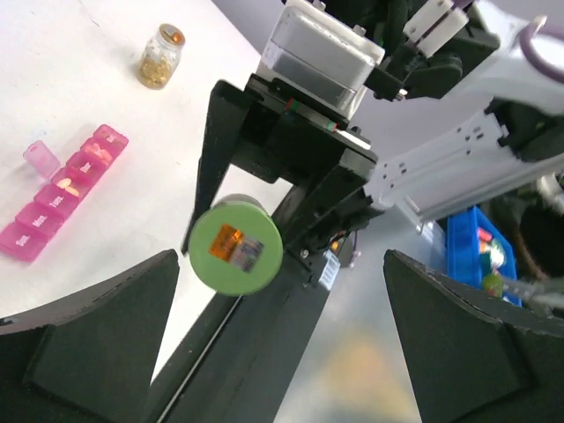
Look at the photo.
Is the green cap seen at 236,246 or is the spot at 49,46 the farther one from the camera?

The spot at 49,46.

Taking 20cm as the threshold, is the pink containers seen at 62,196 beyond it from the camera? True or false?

True.

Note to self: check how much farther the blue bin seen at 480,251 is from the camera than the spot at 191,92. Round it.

29cm.

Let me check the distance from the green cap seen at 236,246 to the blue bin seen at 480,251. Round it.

88cm.

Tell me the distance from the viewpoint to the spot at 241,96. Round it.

18cm.

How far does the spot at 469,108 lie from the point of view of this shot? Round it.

71cm.

